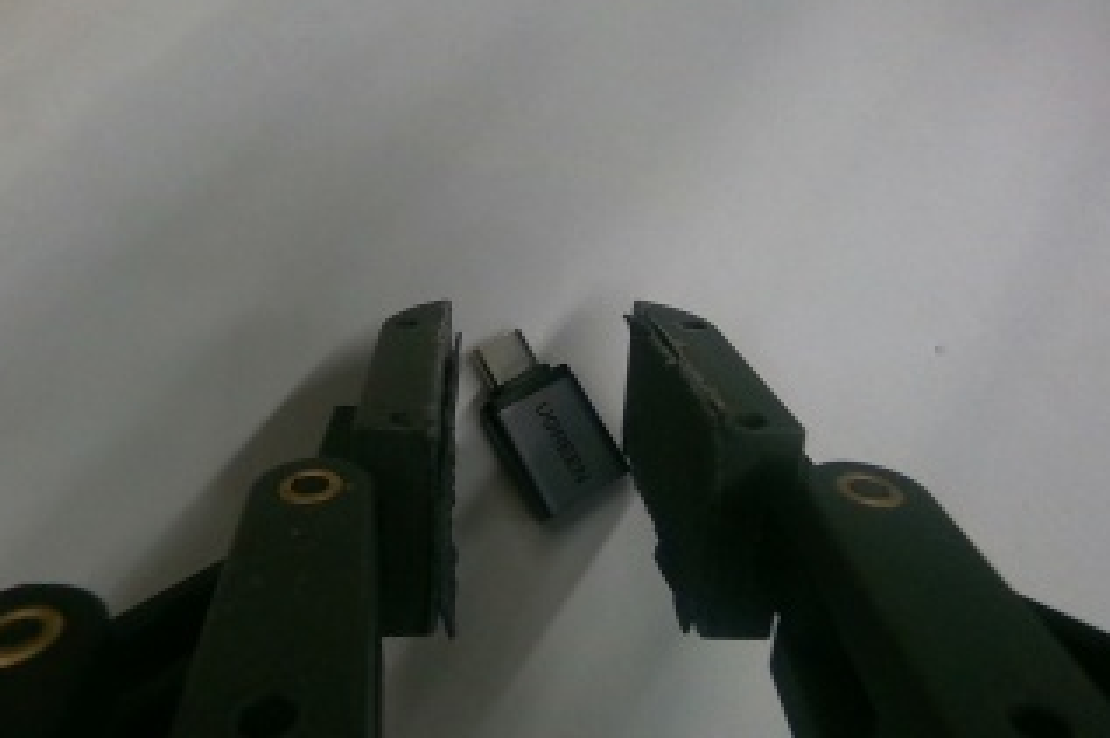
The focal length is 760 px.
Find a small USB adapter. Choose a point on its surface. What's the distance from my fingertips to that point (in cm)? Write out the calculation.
Where the fingertips would meet: at (541, 369), depth ≈ 11.4 cm
Small USB adapter: at (562, 456), depth ≈ 10.9 cm
Ahead = object depth - fingertip depth = 10.9 - 11.4 = -0.5 cm
Right of the fingertips ≈ 0.3 cm
Down from the fingertips ≈ 1.2 cm
Straight-line distance = √(ahead² + right² + down²) = √((-0.5)² + 0.3² + 1.2²) = 1.3 cm
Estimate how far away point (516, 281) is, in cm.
12.6
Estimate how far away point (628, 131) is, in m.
0.14
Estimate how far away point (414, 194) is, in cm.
13.0
